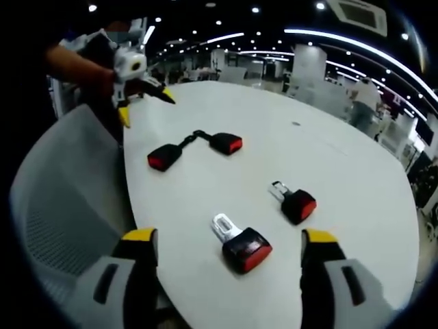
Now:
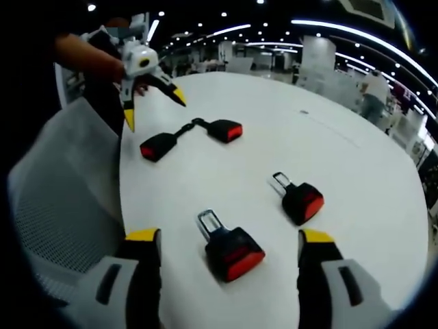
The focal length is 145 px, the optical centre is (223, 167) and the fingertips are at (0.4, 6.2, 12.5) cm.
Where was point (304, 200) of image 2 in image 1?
[300, 204]
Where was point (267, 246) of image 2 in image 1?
[273, 242]
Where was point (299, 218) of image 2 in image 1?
[296, 220]
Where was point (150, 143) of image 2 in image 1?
[157, 154]
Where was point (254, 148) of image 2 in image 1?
[253, 159]
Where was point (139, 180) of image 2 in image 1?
[149, 189]
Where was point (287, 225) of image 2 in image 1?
[286, 225]
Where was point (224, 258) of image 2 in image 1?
[239, 253]
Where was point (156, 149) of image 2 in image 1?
[163, 159]
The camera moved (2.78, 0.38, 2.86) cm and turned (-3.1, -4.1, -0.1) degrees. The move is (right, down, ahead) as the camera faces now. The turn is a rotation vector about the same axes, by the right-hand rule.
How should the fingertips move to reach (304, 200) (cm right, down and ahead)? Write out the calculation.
Match in image 1: (300, 204)
Lens distortion: too large to triangulate
Depth ≈ 15.3 cm
Right of the camera ≈ 9.9 cm
Down from the camera ≈ 4.0 cm
Offset = (right, down, depth) - fingertips = (9.9, 4.0, 15.3) - (0.4, 6.2, 12.5) = (9.5, -2.2, 2.8) cm
Between the fingers? no
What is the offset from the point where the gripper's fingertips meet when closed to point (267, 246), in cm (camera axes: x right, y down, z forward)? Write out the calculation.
Match in image 1: (273, 242)
Lens distortion: too large to triangulate
Depth ≈ 14.3 cm
Right of the camera ≈ 5.1 cm
Down from the camera ≈ 9.0 cm
Offset = (right, down, depth) - fingertips = (5.1, 9.0, 14.3) - (0.4, 6.2, 12.5) = (4.7, 2.8, 1.8) cm
Between the fingers? no
